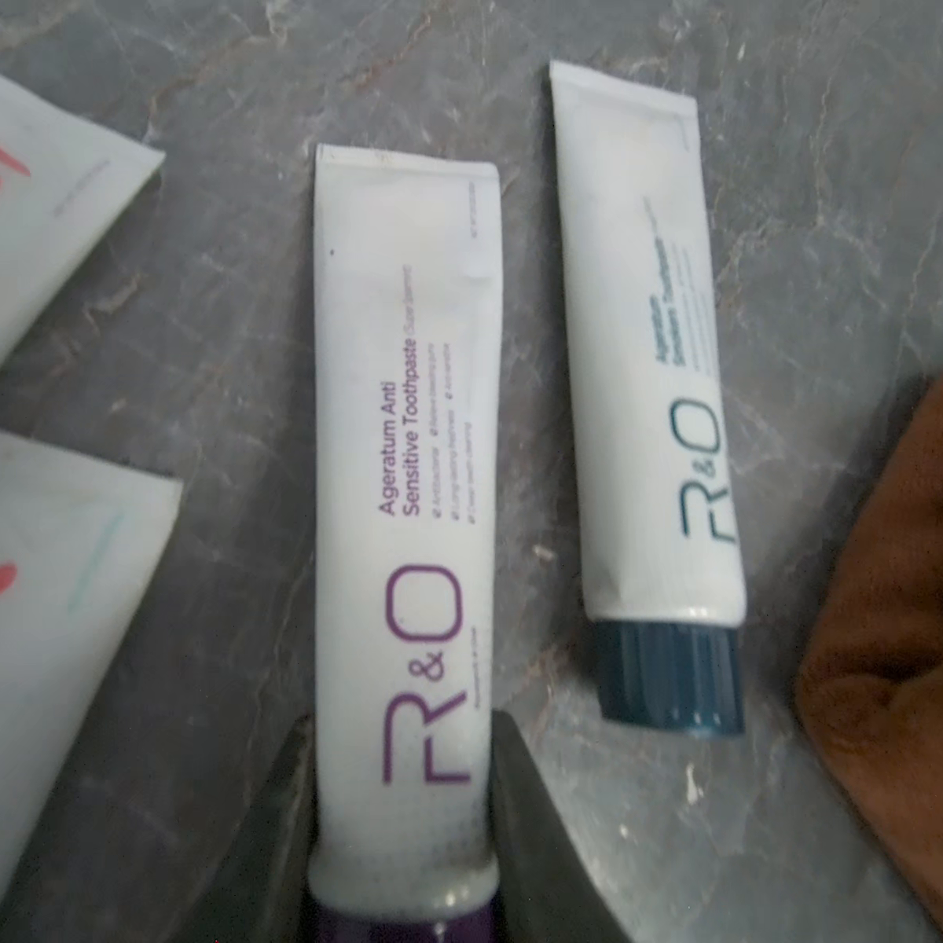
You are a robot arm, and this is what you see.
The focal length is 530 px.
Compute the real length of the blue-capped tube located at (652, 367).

160 mm

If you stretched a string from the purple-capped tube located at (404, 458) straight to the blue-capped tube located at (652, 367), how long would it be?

59 mm

